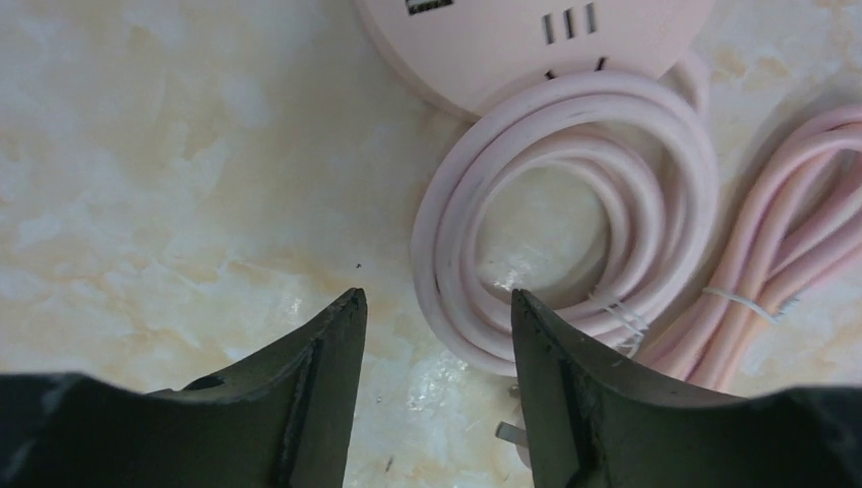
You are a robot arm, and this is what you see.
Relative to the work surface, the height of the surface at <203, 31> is 0.0 centimetres.
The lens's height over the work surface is 15.7 centimetres.
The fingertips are 2.1 centimetres off the work surface.
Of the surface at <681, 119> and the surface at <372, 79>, the surface at <681, 119> is higher.
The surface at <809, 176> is 1.6 centimetres above the work surface.
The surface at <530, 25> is 2.8 centimetres above the work surface.
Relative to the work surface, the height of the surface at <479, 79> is 2.8 centimetres.
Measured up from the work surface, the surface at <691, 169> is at 3.1 centimetres.
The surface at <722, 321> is 1.9 centimetres above the work surface.
